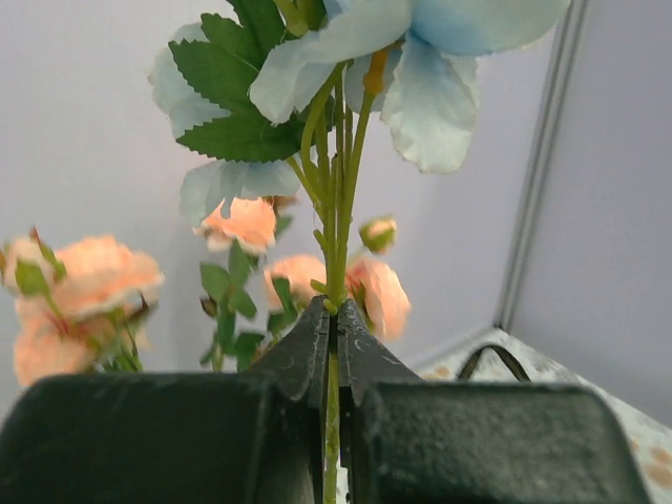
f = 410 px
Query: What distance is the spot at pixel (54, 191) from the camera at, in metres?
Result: I'd say 0.371 m.
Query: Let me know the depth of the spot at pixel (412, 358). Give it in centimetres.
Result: 80.8 cm, roughly.
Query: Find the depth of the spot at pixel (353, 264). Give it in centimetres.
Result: Looks like 33.4 cm.
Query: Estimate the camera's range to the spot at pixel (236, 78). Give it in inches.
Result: It's roughly 4.3 in from the lens.
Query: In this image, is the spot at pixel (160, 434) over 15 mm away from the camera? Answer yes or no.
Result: yes
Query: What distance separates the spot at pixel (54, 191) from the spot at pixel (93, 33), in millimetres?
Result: Estimated: 144 mm.
